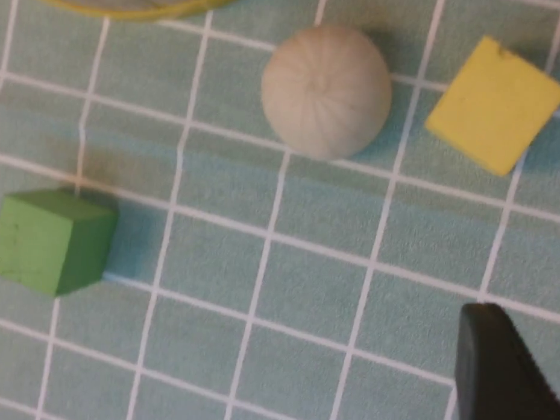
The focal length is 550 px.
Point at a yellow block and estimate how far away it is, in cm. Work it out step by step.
Location: (501, 101)
Edge pixels: (464, 153), (527, 62)
Size in pixels = sqrt((527 - 464)^2 + (153 - 62)^2) = 111 px
Physical size ≈ 3.7 cm
Depth = focal length * physical size / size in pixels = 550 * 3.7 / 111 = 18.3 cm
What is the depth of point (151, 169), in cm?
25.6
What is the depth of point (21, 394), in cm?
28.2
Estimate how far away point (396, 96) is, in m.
0.232
